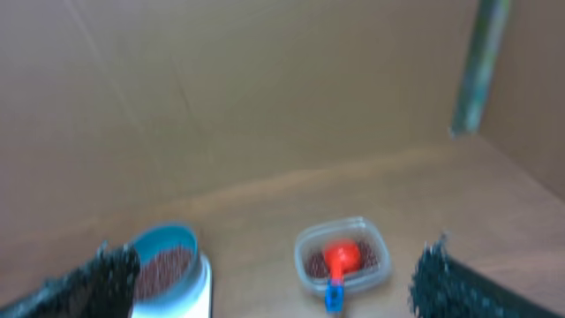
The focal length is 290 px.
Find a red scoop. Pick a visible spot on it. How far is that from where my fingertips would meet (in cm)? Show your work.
Where the fingertips would meet: pixel (279, 262), depth ≈ 9.5 cm
Red scoop: pixel (342, 254), depth ≈ 51.5 cm
Ahead = object depth − fingertip depth = 51.5 − 9.5 = 42.0 cm
Right of the fingertips ≈ 11.2 cm
Down from the fingertips ≈ 14.0 cm
Distance = √(ahead² + right² + down²) = √(42.0² + 11.2² + 14.0²) = 45.7 cm
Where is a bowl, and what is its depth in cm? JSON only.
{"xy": [354, 229], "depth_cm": 54.4}
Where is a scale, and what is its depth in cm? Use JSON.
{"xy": [191, 304], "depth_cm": 53.0}
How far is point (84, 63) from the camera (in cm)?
58.7
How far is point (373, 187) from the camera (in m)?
0.704
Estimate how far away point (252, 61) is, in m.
0.621
